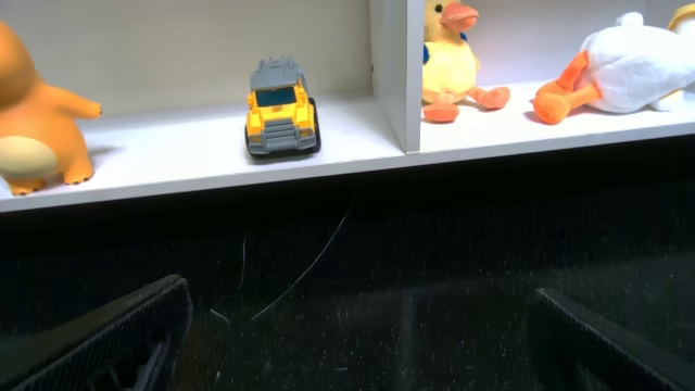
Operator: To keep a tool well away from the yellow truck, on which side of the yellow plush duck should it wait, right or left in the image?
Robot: Right.
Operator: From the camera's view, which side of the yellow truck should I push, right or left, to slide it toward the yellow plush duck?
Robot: Left.
